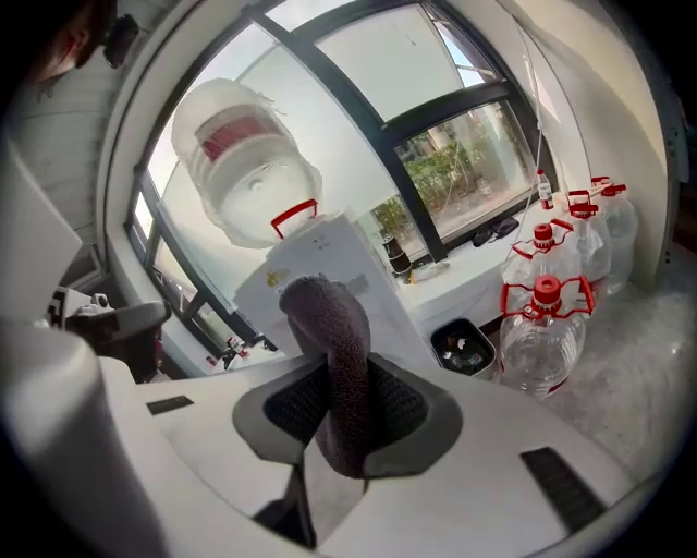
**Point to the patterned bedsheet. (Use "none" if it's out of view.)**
none

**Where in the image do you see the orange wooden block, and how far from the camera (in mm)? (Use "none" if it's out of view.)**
none

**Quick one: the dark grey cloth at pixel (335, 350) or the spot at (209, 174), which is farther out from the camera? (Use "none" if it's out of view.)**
spot at (209, 174)

